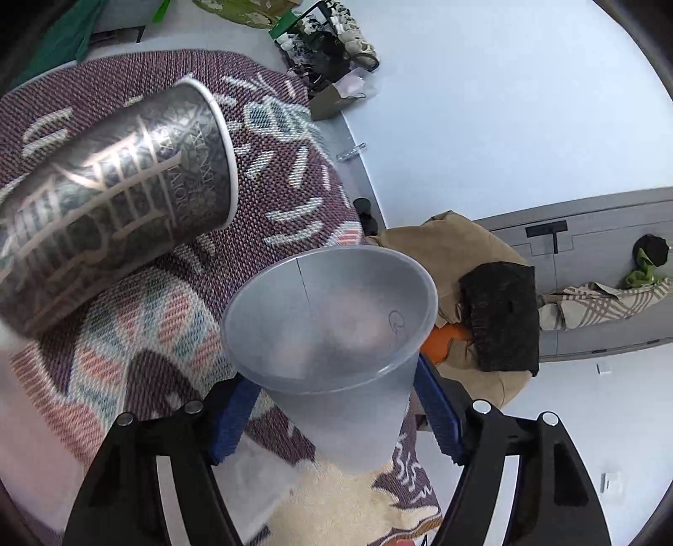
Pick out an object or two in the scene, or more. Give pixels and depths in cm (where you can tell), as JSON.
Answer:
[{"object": "frosted cup", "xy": [337, 336], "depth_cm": 14.2}, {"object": "patterned cloth", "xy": [286, 177], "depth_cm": 16.9}, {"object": "dark patterned cup", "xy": [109, 189]}]

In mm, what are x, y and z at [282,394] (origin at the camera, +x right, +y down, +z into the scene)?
(-18, 34, 78)

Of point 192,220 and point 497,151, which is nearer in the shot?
point 192,220

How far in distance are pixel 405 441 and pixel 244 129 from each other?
0.336 m

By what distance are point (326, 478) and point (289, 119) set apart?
310 millimetres

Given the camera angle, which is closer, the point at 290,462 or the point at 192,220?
the point at 192,220

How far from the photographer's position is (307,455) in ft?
0.616

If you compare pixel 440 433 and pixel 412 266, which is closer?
pixel 440 433

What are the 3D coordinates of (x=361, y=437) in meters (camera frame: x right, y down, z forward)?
(0.013, 0.074, 0.113)

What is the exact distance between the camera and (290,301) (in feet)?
0.438

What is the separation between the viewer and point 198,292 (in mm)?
148

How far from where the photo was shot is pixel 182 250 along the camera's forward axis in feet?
0.467

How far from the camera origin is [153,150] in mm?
65

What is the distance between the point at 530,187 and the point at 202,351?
1399mm

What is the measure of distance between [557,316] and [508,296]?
74.3cm

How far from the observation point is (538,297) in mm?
1029

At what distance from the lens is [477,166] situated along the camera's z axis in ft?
3.489

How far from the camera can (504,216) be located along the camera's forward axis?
107.3 cm
